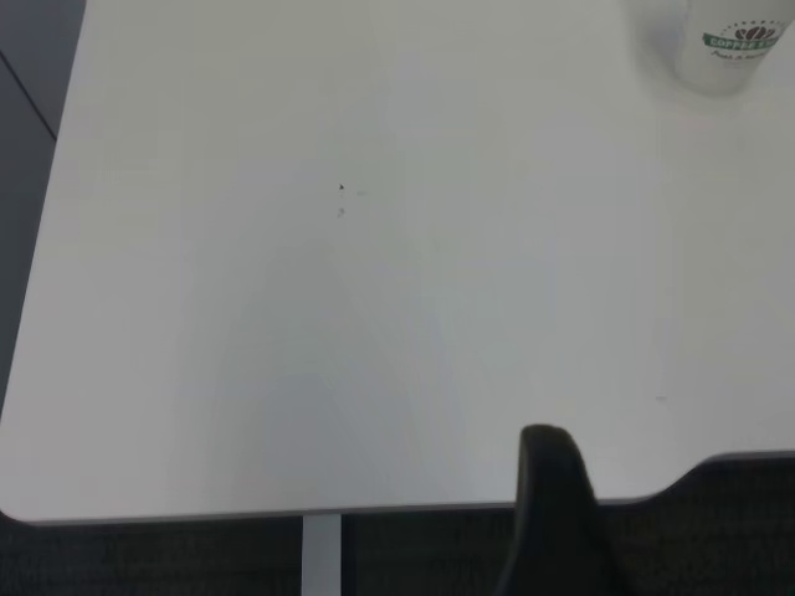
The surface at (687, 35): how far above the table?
3.7 cm
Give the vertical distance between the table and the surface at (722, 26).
6.6 cm
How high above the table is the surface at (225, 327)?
0.0 cm
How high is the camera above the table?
46.6 cm
